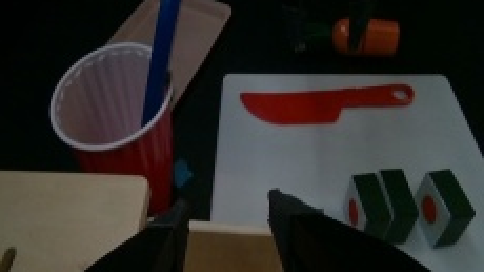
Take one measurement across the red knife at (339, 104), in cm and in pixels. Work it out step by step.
True size ≈ 17.6 cm
Endpoints: (250, 110), (411, 100)
Size in the image = √((411 - 250)² + (110 - 100)²) = 161 px
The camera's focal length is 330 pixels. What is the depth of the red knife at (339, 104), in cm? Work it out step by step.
Depth = focal length × true size / size in the image = 330 × 17.6 / 161 = 36.1 cm
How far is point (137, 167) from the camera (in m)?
0.235
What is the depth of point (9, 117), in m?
0.395
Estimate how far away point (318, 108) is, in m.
0.360
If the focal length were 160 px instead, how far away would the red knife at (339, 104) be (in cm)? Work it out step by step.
Depth = focal length × true size / size in the image = 160 × 17.6 / 161 = 17.5 cm
